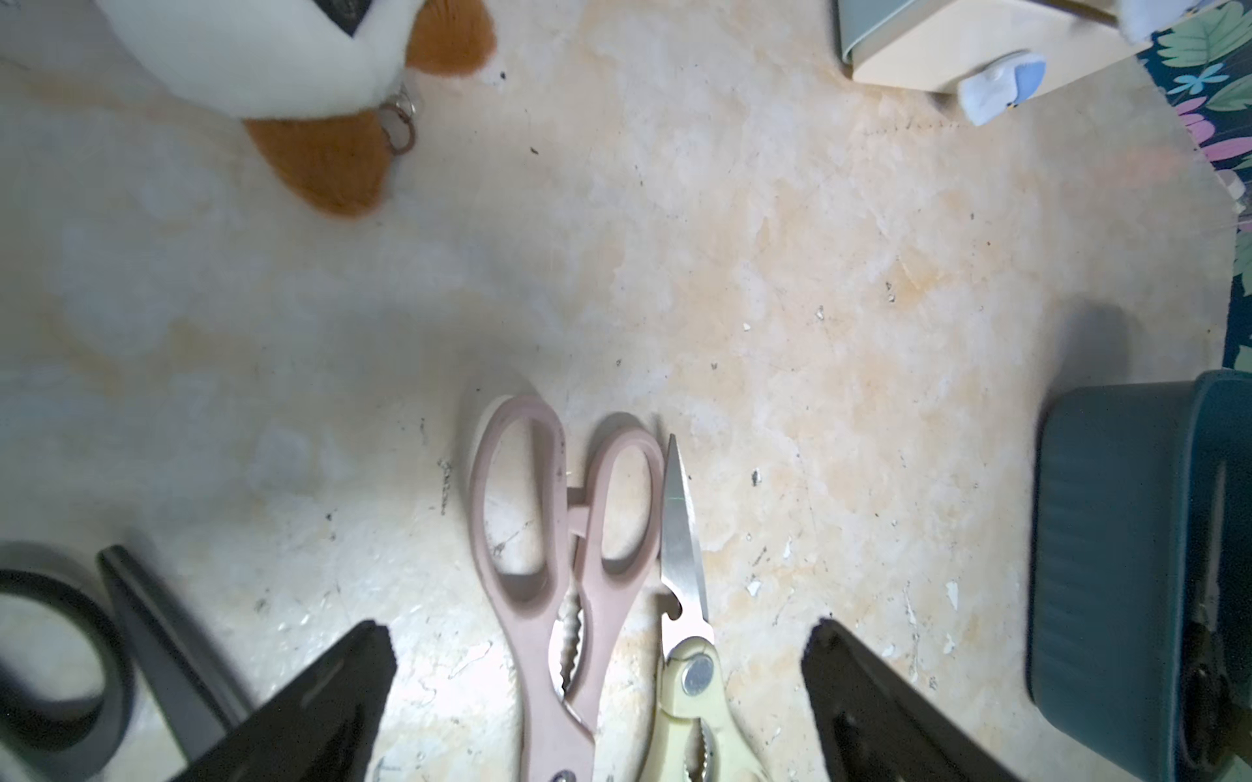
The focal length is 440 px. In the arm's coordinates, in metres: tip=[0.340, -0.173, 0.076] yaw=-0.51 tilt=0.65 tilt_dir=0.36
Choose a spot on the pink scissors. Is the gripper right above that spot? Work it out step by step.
Pink scissors: at (558, 718)
Going straight down, the gripper lands at: (531, 551)
Offset right in the picture ~ 0.007 m
Offset up in the picture ~ -0.052 m
Picture right, in the arm's axes = (cos(yaw), sin(yaw)) = (cos(-0.51), sin(-0.51)) = (0.873, -0.488)
Picture up, in the arm's axes = (-sin(yaw), cos(yaw)) = (0.488, 0.873)
Move = offset right * picture right + offset up * picture up = 0.007 * (0.873, -0.488) + (-0.052) * (0.488, 0.873) = (-0.019, -0.049) m
Target = tip + move = (0.340, -0.173) + (-0.019, -0.049) = (0.321, -0.222) m
Length of the move = sqrt((-0.019)**2 + (-0.049)**2) = 0.053 m
Lined up (within 0.02 m)? 0.053 >= 0.02, so no
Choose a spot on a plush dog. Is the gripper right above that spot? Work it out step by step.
Plush dog: at (297, 66)
Going straight down, the gripper lands at: (531, 551)
Offset right in the picture ~ -0.061 m
Offset up in the picture ~ 0.118 m
Picture right, in the arm's axes = (cos(yaw), sin(yaw)) = (cos(-0.51), sin(-0.51)) = (0.873, -0.488)
Picture up, in the arm's axes = (-sin(yaw), cos(yaw)) = (0.488, 0.873)
Move = offset right * picture right + offset up * picture up = -0.061 * (0.873, -0.488) + 0.118 * (0.488, 0.873) = (0.004, 0.133) m
Target = tip + move = (0.340, -0.173) + (0.004, 0.133) = (0.344, -0.040) m
Length of the move = sqrt(0.004**2 + 0.133**2) = 0.133 m
Lined up (within 0.02 m)? 0.133 >= 0.02, so no
